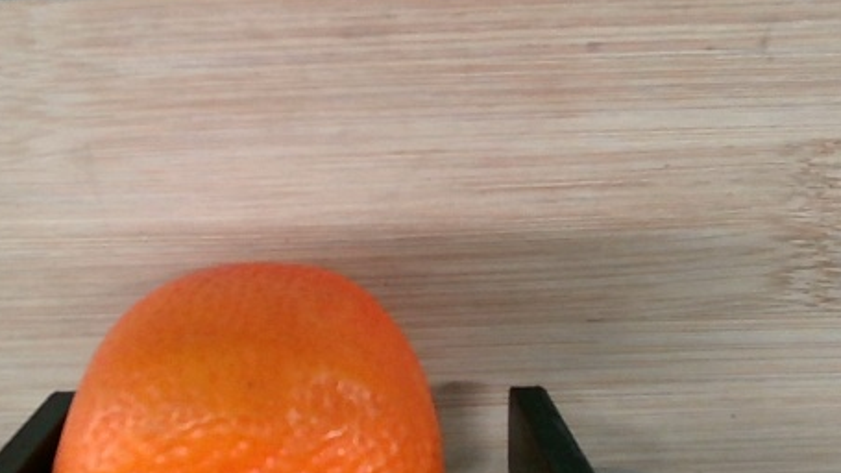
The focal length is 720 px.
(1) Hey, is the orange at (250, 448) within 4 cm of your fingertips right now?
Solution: no
